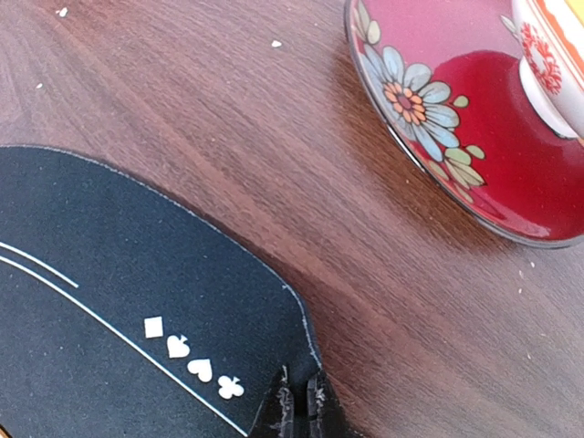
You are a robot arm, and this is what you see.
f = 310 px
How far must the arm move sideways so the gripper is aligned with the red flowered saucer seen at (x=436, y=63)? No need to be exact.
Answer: Right 6 centimeters
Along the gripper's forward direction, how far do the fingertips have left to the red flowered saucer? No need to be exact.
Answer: 6 centimeters
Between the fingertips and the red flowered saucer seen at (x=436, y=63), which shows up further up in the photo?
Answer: The red flowered saucer seen at (x=436, y=63)
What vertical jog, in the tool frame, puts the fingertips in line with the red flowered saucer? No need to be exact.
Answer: Up 10 centimeters
